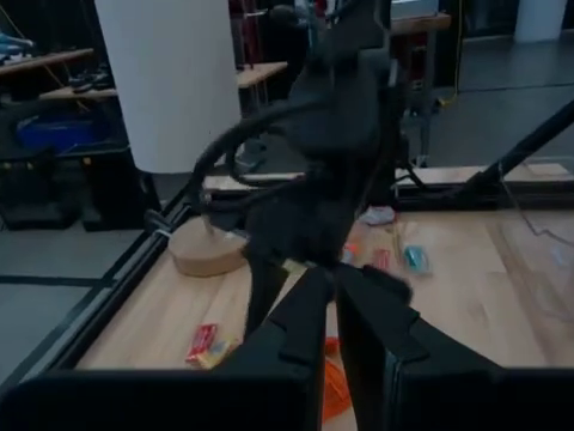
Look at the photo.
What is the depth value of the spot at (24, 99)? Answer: The spot at (24, 99) sits about 343.3 centimeters away.
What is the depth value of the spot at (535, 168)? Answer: The spot at (535, 168) sits about 61.3 centimeters away.
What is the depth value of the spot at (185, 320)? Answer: The spot at (185, 320) sits about 50.7 centimeters away.
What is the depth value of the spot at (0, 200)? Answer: The spot at (0, 200) sits about 266.1 centimeters away.
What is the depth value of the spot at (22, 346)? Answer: The spot at (22, 346) sits about 171.5 centimeters away.
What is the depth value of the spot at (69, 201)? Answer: The spot at (69, 201) sits about 264.8 centimeters away.
